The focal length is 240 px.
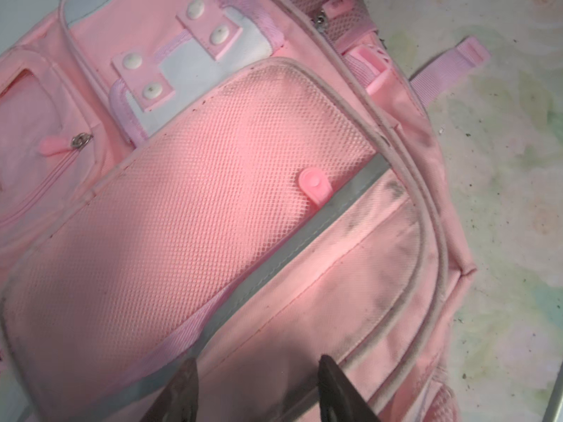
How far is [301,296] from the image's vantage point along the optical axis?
111 mm

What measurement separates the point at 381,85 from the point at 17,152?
270mm

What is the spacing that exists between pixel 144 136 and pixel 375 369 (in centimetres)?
17.1

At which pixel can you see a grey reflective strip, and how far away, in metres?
[323, 226], 0.110 metres

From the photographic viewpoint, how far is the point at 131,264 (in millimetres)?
118

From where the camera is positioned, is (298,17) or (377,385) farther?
(298,17)

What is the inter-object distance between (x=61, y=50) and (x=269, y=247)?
0.728ft

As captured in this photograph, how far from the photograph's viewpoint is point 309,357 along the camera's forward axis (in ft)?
0.337

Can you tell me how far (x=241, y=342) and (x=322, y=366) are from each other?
1.60 inches

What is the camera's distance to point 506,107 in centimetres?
24.5

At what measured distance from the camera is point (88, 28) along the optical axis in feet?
0.538

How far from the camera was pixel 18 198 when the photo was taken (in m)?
0.150

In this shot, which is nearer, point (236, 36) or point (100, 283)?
point (100, 283)

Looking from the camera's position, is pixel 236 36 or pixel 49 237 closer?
pixel 49 237

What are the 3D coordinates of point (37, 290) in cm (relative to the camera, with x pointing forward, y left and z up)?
(11.8, 13.9, -4.2)

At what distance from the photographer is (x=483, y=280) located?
21.8 cm

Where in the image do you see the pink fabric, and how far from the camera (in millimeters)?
(184, 219), 121 millimeters

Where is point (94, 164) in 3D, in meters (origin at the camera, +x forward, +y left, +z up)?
(0.147, 0.125, 0.029)

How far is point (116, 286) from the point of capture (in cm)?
11.6
